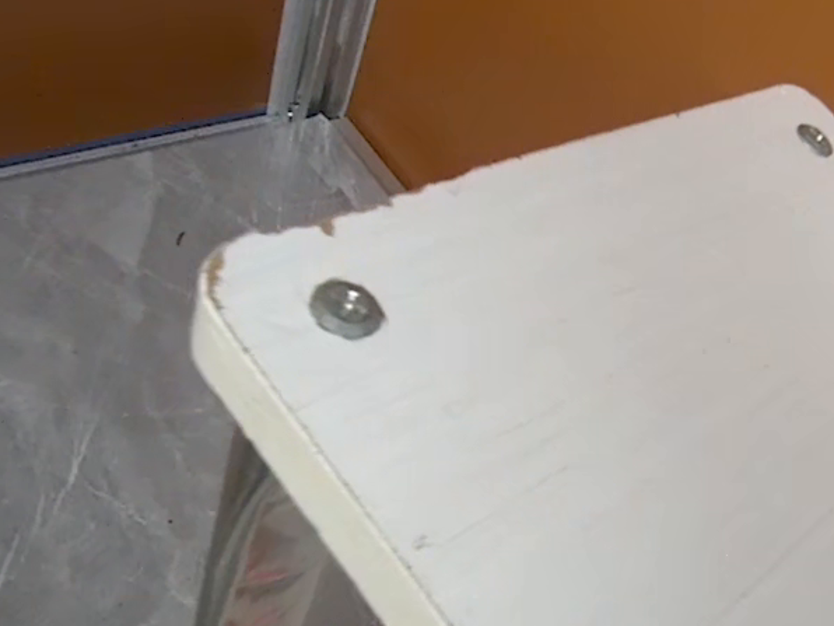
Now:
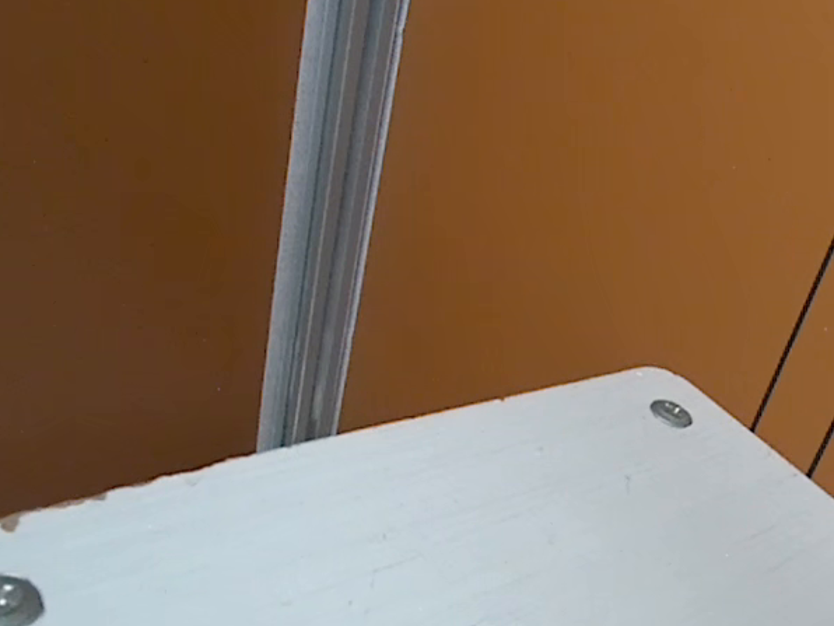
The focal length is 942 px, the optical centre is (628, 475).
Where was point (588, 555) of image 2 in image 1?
[778, 287]
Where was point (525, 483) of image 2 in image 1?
[719, 210]
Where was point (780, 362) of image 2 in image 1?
out of view
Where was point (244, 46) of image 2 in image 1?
out of view
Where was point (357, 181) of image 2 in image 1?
out of view
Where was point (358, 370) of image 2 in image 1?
out of view
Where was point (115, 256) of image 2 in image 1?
out of view
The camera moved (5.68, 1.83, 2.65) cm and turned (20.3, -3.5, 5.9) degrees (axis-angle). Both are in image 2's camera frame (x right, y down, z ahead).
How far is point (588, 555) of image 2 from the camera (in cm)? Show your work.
Match in image 1: (778, 287)
Lens distortion: small, but non-square pixels can throw off triangulation
Estimated depth ≈ 19.4 cm
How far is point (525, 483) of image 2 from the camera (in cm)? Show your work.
Match in image 1: (719, 210)
Lens distortion: small, but non-square pixels can throw off triangulation
Estimated depth ≈ 20.7 cm
